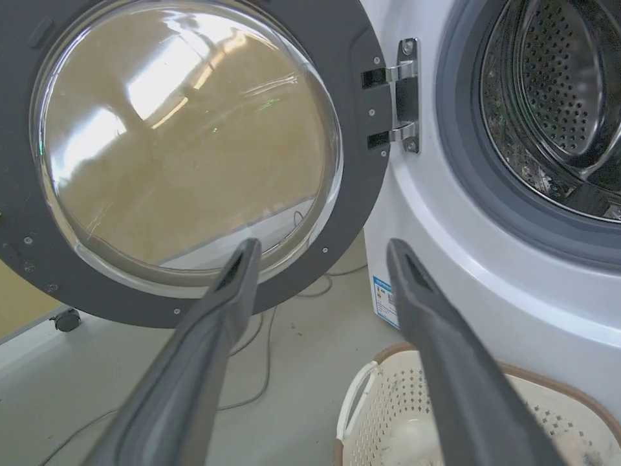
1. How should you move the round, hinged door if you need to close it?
Swing it gently on its hinge
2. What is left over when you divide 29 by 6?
Dividing 29 by 6 leaves a remainder of 5.
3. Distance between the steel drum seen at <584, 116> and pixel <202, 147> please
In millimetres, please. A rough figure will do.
about 686 millimetres
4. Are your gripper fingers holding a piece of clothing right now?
No, there's nothing between my gripper fingers.
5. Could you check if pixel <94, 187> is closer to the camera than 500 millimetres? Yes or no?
yes
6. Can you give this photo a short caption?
Gripper by an open washing machine
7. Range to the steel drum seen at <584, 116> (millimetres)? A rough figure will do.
about 566 millimetres
